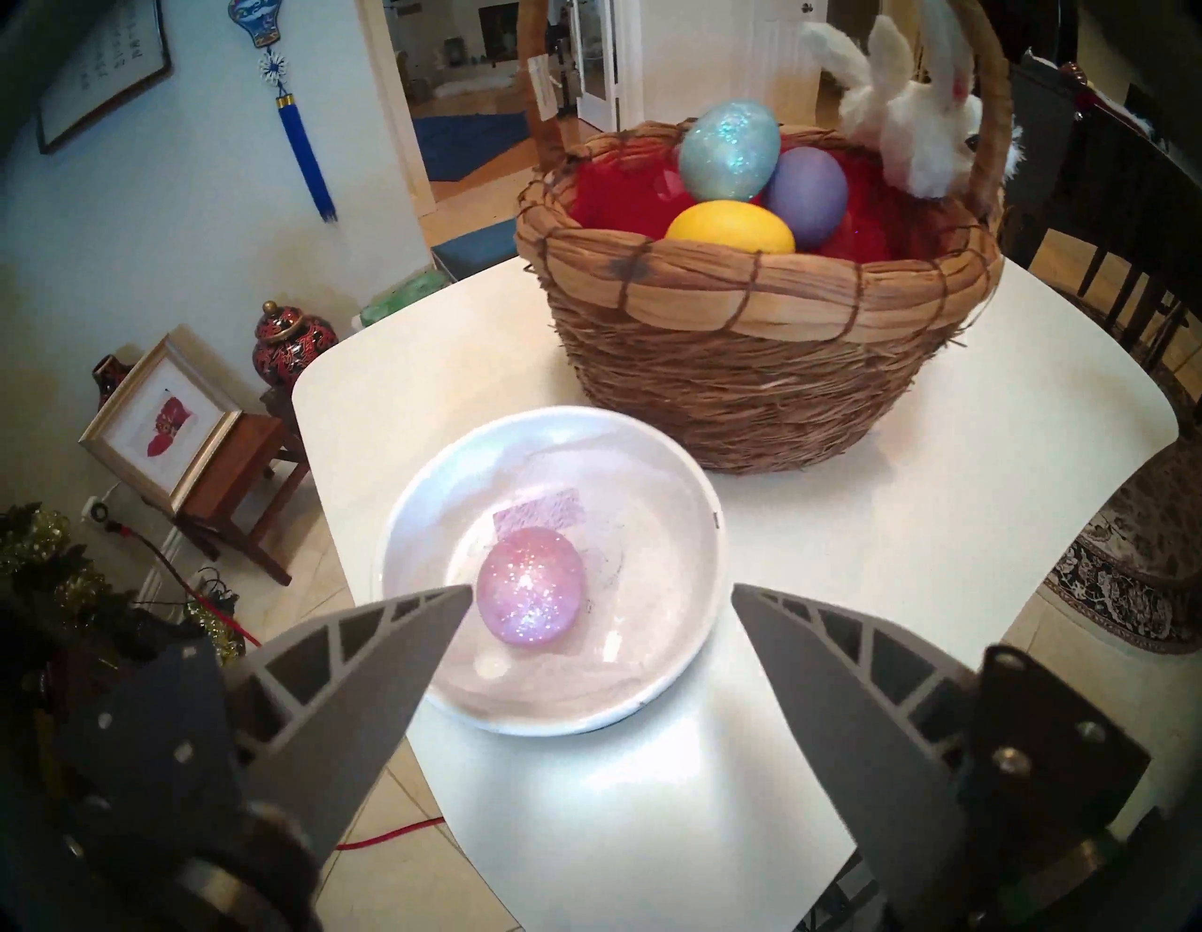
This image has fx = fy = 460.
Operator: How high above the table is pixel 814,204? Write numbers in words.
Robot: one hundred twenty-four millimetres
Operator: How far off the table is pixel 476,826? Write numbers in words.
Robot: zero millimetres
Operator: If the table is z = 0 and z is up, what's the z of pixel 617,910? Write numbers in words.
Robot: zero millimetres
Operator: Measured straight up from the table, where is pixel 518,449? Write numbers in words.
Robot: thirty-nine millimetres
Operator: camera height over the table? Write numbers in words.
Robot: two hundred six millimetres
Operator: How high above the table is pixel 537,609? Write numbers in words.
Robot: fifty-two millimetres
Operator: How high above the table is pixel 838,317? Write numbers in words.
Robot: one hundred fourteen millimetres
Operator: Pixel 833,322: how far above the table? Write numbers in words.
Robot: one hundred twelve millimetres
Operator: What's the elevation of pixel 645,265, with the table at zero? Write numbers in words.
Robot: one hundred twenty-three millimetres
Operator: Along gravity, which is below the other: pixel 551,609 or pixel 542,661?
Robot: pixel 542,661
